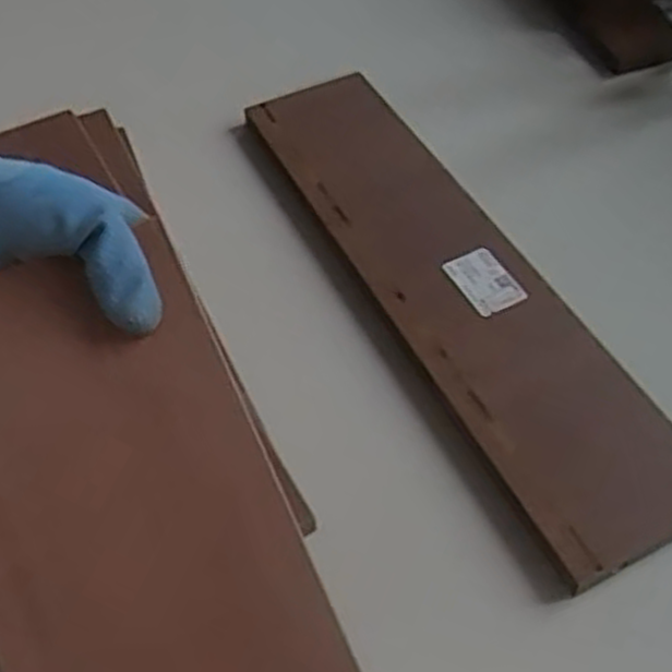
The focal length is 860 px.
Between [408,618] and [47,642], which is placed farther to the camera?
[408,618]

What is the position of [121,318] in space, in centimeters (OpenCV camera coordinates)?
(-10.1, -0.9, 41.2)

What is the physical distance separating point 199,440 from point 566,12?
0.748 meters

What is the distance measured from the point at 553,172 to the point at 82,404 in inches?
22.05

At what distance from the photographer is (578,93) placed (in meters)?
0.841

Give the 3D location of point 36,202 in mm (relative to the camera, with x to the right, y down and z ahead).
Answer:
(-138, -62, 401)

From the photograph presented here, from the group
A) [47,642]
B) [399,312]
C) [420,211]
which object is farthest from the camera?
[420,211]

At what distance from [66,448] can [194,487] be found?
6.2cm

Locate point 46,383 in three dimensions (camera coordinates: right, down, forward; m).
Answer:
(-0.136, 0.022, 0.413)

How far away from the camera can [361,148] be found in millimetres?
774

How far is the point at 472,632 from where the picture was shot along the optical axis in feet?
1.740

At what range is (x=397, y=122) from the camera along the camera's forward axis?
78.8cm

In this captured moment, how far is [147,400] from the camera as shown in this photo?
0.418 meters

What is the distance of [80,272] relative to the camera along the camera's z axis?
41.6 cm

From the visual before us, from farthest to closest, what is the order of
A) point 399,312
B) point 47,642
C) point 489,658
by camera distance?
point 399,312 → point 489,658 → point 47,642

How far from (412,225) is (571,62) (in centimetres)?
32.3

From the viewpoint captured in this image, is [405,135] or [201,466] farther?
[405,135]

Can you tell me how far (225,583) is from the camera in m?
0.404

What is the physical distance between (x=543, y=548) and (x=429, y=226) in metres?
0.284

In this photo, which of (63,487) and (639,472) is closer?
(63,487)

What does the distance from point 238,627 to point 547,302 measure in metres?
0.363

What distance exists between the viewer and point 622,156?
31.85 inches

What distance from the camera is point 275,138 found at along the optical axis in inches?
30.93
